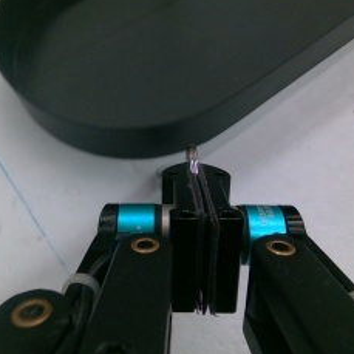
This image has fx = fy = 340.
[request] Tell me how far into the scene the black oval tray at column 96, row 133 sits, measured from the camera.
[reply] 0.151 m.
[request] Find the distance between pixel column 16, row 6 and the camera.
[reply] 0.190 m.
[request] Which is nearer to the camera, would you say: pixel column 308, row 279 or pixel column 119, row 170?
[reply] Pixel column 308, row 279.
